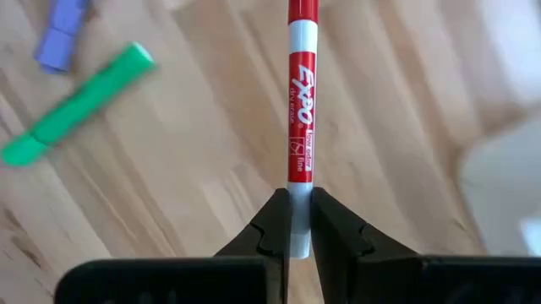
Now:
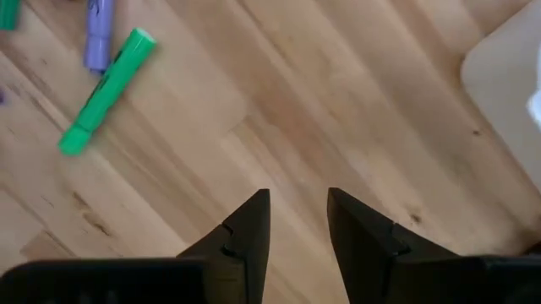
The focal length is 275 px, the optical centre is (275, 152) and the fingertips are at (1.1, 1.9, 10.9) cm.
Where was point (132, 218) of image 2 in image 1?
[74, 250]
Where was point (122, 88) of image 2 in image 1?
[101, 104]
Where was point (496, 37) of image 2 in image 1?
[497, 141]
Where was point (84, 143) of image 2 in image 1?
[37, 155]
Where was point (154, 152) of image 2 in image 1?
[120, 182]
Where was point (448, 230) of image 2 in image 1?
out of view
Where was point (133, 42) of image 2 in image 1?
[127, 58]
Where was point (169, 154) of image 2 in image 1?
[138, 186]
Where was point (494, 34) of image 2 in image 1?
[496, 138]
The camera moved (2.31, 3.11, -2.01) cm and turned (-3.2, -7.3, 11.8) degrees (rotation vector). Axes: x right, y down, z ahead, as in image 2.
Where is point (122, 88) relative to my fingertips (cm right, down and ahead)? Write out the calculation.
Match in image 1: (101, 104)
Lens distortion: small
Without the rotation = (101, 104) rotated by (3.2, 7.3, -11.8) degrees = (138, 123)
Shift in y = 123 - 88 = 35 px
Pixels from centre = 123 - 152 = -29 px
Depth = (focal length * move down - pixels from centre * move ahead) / shift = (275 * 3.11 - (-29) * (-2.01)) / 35 = (855.25 - 58.29) / 35 = 796.96 / 35 = 22.8 cm
Right of the camera = (x - centre x) * depth / focal length = (122 - 275) * 22.8 / 275 = -12.7 cm
Down from the camera = (y - centre y) * depth / focal length = (88 - 152) * 22.8 / 275 = -5.3 cm
From the fingertips = (right, down, depth) - fingertips = (-12.7, -5.3, 22.8) - (1.1, 1.9, 10.9) = (-13.8, -7.2, 11.9) cm
Between the fingers? no
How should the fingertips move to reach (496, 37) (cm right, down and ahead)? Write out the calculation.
Match in image 1: (497, 141)
Lens distortion: small
Without the rotation = (497, 141) rotated by (3.2, 7.3, -11.8) degrees = (554, 68)
Shift in x = 554 - 496 = 58 px
Pixels from centre = 554 - 275 = 279 px
Depth = (focal length * move right - pixels from centre * move ahead) / shift = (275 * 2.31 - 279 * (-2.01)) / 58 = (635.25 - (-560.79)) / 58 = 1196.04 / 58 = 20.6 cm
Right of the camera ≈ 16.8 cm
Down from the camera ≈ -8.8 cm
From the fingertips = (right, down, depth) - fingertips = (16.8, -8.8, 20.6) - (1.1, 1.9, 10.9) = (15.7, -10.7, 9.7) cm
Between the fingers? no
